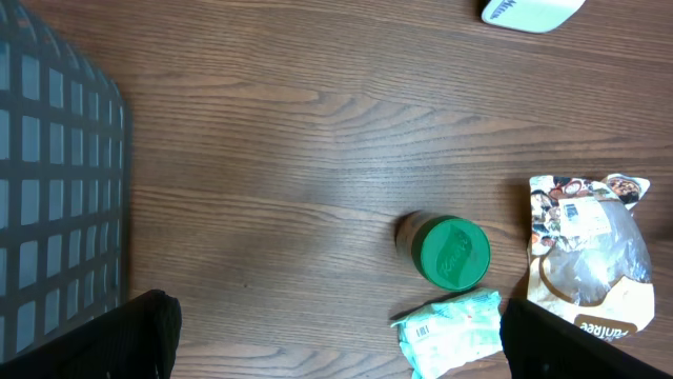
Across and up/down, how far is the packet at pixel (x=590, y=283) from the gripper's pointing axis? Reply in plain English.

To line the gripper up with the packet at pixel (x=590, y=283) in its own frame, it should move 26.5 cm to the right and 17.1 cm down.

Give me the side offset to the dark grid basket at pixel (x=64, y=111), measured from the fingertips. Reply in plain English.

To be in line with the dark grid basket, the fingertips should slide 17.8 cm to the left.

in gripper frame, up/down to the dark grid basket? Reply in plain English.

In the tool frame, the up-or-down offset from the tool line to the dark grid basket is 2.2 cm up.

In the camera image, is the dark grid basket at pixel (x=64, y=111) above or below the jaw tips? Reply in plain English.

In the camera image, the dark grid basket at pixel (x=64, y=111) is above the jaw tips.

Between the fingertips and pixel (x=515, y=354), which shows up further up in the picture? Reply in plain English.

In the picture, the fingertips appear further up.

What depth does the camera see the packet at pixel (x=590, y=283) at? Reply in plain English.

Seen from the camera, the packet at pixel (x=590, y=283) lies at a depth of 35.4 cm.

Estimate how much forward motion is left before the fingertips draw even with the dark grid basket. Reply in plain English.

Only counting the approach direction, the dark grid basket is forward of the fingertip plane by 15.0 cm.

